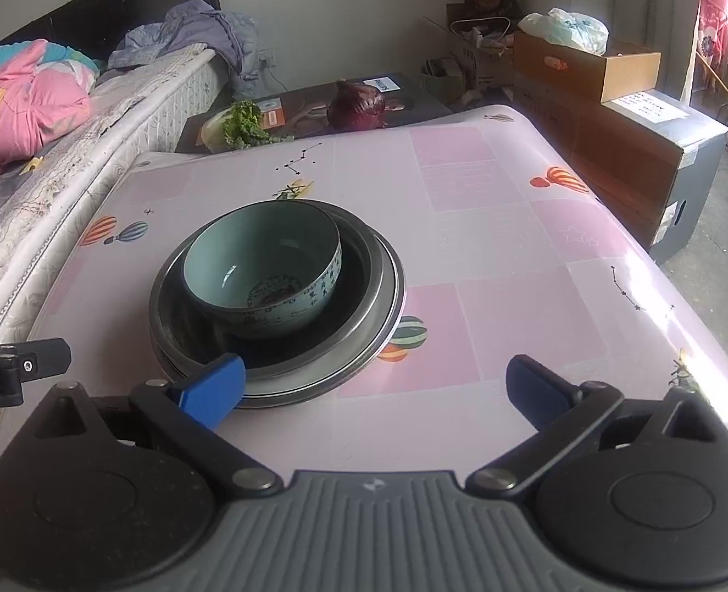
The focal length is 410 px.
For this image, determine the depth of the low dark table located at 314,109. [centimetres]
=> Somewhere near 78.1 centimetres.
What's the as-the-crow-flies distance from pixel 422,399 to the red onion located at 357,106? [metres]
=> Looks like 0.509 metres.
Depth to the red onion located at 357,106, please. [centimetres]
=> I'd estimate 60.9 centimetres.
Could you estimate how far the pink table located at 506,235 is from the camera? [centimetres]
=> 36.6 centimetres from the camera.
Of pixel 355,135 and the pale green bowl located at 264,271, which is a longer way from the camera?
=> It's pixel 355,135.
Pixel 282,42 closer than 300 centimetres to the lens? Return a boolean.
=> true
